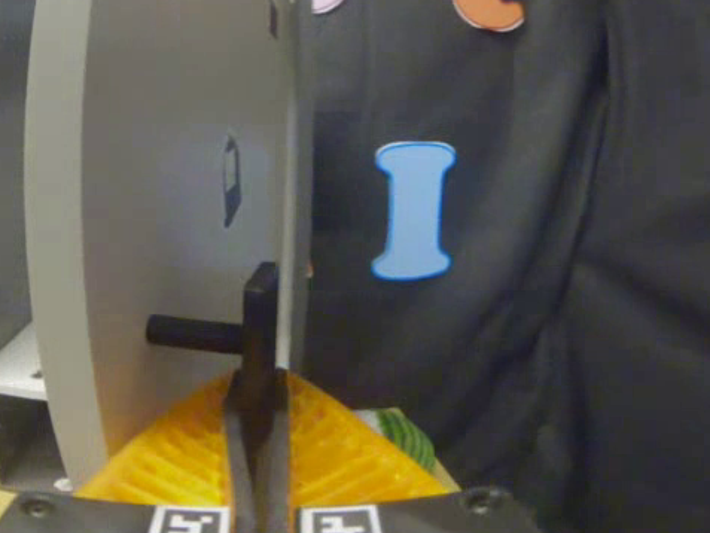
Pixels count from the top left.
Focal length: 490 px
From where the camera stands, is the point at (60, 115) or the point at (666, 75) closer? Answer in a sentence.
The point at (60, 115) is closest.
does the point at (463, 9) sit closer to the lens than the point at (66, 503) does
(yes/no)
no
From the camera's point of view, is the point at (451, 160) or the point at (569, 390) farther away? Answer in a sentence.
The point at (569, 390) is the more distant one.
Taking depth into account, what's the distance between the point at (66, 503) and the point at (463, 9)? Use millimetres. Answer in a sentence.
That's roughly 975 millimetres.
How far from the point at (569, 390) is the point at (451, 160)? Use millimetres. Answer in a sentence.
The distance is about 681 millimetres.
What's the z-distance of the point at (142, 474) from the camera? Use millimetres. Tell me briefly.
Approximately 91 millimetres.
